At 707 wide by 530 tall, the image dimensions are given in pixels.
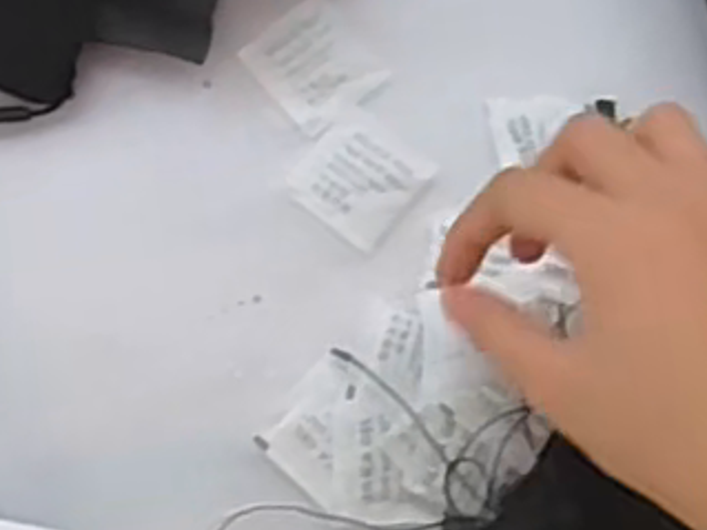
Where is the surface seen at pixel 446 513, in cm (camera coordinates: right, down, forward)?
(2.9, 7.9, 42.2)

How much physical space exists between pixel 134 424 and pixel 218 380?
32 millimetres

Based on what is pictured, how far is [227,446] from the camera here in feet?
1.40

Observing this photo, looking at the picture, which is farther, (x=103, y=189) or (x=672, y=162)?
(x=103, y=189)

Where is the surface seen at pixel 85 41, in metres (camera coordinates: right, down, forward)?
(-0.097, -0.081, 0.463)

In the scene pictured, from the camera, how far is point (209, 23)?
46.6cm

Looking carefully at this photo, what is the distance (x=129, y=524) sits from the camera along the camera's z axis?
417mm

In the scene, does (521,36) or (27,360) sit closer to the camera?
(27,360)

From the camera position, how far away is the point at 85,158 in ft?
1.49

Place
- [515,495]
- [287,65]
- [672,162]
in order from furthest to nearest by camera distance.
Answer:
[287,65] > [515,495] > [672,162]

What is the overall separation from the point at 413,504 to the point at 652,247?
12.4 centimetres

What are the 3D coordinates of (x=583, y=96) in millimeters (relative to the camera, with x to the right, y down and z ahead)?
(82, -61, 476)

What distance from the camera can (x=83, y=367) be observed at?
435mm

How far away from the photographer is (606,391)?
0.35 metres

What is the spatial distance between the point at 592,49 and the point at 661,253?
15.2 centimetres

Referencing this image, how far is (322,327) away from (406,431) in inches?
1.80

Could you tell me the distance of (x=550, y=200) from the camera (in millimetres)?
374

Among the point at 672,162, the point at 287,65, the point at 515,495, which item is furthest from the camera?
the point at 287,65

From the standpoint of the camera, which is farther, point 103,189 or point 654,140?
point 103,189

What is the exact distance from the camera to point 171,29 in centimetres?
45.9

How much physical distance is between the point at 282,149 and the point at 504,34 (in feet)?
0.31

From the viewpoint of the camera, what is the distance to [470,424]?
1.397 ft

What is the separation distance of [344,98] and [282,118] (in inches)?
0.95
